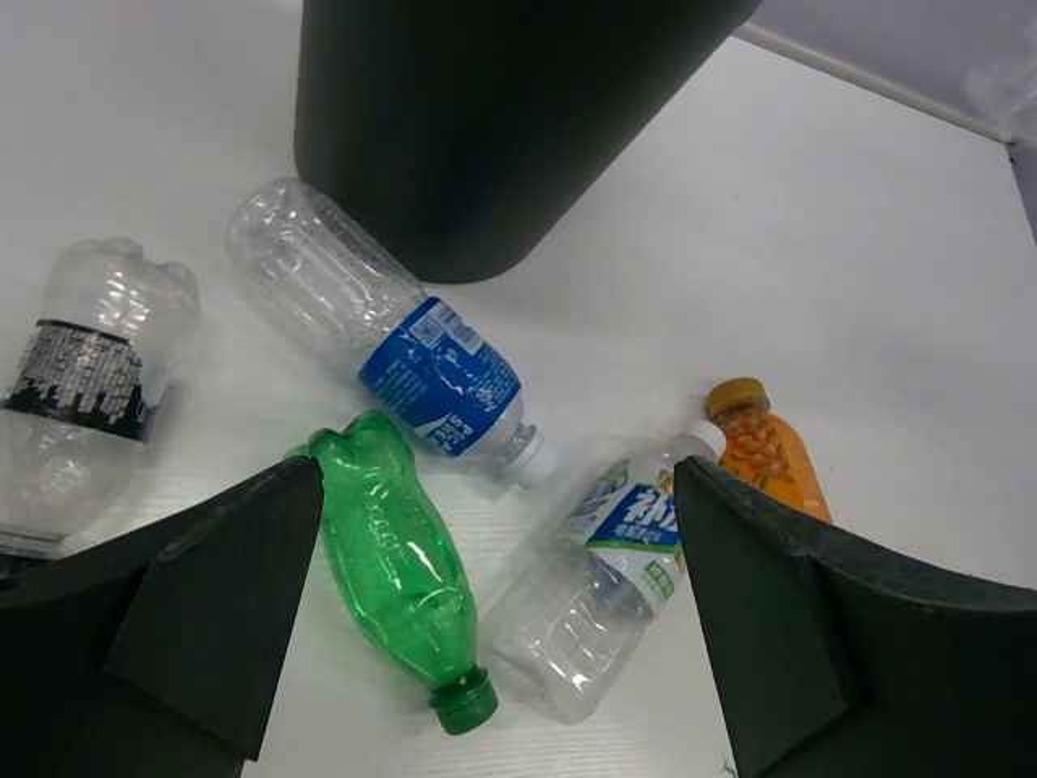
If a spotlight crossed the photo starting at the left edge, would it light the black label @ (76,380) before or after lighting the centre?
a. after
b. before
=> b. before
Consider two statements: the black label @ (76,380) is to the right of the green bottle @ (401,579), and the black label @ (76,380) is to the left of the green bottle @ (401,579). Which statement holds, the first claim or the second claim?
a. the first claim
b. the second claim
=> b. the second claim
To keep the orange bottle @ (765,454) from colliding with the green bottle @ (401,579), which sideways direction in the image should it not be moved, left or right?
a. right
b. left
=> b. left
